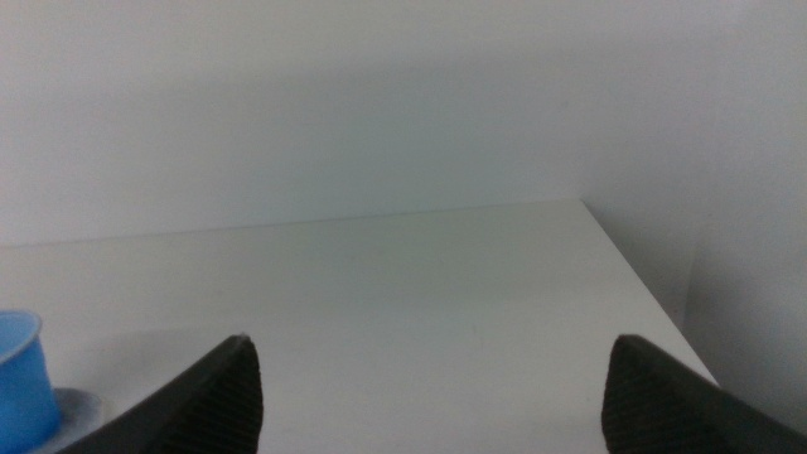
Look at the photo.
[INFO] lateral correction for the cup near 19,380: Left by 9.3 in
[INFO] forward gap from fingertips along the gripper's axis to the cup near 19,380: 7.3 in
